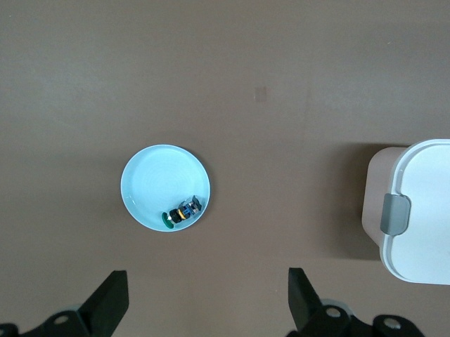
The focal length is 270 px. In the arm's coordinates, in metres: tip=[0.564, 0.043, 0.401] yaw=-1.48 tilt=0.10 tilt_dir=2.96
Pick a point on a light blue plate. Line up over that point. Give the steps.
Light blue plate: pixel (163, 175)
Going straight down, the gripper lands at: (227, 165)
Gap right in the image ≈ -0.134 m
Gap up in the image ≈ -0.019 m
Image right, in the arm's axes = (cos(yaw), sin(yaw)) = (cos(-1.48), sin(-1.48)) = (0.091, -0.996)
Image up, in the arm's axes = (-sin(yaw), cos(yaw)) = (0.996, 0.091)
Move = gap right * image right + gap up * image up = -0.134 * (0.091, -0.996) + (-0.019) * (0.996, 0.091) = (-0.031, 0.132) m
Target = tip + move = (0.564, 0.043) + (-0.031, 0.132) = (0.533, 0.175) m
Length of the move = sqrt((-0.031)^2 + 0.132^2) = 0.136 m
Lined up before moving (within 0.02 m)? 0.136 >= 0.02, so no
